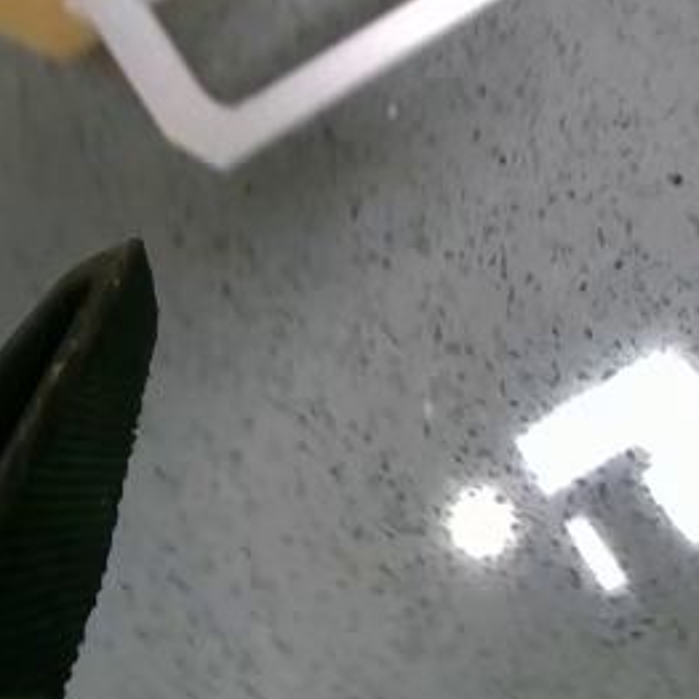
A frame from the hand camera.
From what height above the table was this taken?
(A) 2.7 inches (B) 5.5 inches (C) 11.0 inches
C
